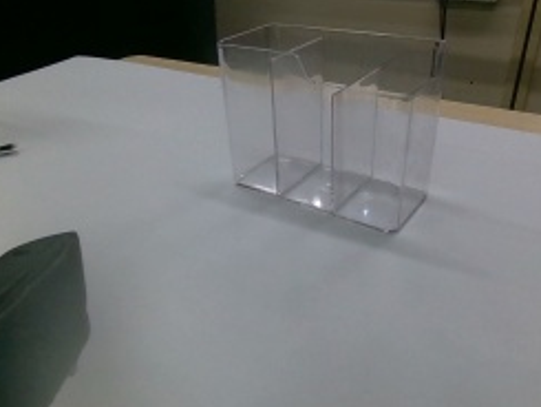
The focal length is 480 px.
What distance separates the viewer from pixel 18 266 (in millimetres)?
73

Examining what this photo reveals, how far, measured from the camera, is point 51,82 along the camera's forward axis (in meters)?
0.59

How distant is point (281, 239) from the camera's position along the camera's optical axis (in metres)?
0.29

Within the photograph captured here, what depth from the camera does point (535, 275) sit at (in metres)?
0.25

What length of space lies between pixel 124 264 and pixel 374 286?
14.2 centimetres

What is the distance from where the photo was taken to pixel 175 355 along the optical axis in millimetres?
220

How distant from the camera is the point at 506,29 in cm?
134.0

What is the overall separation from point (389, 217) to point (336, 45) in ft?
0.39

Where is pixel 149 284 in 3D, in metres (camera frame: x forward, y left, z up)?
(0.263, 0.067, -0.044)

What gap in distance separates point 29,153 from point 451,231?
34.9 cm

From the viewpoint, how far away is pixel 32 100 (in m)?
0.54

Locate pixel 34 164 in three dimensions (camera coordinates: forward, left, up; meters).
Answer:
(0.398, 0.195, 0.032)

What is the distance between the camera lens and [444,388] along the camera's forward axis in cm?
19.5

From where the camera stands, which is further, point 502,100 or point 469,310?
point 502,100

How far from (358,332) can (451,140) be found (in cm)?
22.7

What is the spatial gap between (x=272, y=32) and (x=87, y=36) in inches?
34.08

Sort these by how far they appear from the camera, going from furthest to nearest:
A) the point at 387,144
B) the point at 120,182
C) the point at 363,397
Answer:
the point at 120,182, the point at 387,144, the point at 363,397

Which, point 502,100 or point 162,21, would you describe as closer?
point 162,21

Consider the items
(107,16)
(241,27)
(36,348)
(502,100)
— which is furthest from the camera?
(241,27)

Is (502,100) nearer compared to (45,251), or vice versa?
(45,251)

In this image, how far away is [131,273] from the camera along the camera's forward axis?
0.889ft

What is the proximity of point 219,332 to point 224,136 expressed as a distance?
9.16 inches

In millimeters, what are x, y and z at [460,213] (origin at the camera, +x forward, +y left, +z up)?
(303, -121, -6)
